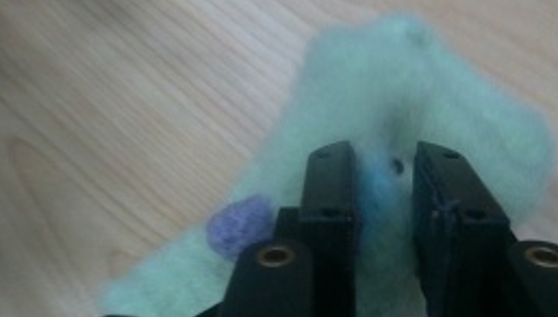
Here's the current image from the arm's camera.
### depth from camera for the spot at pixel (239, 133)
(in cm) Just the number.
16.8

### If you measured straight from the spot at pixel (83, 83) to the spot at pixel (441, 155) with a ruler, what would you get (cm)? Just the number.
14.6

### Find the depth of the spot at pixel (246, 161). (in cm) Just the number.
16.3

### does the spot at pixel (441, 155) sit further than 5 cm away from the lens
Yep

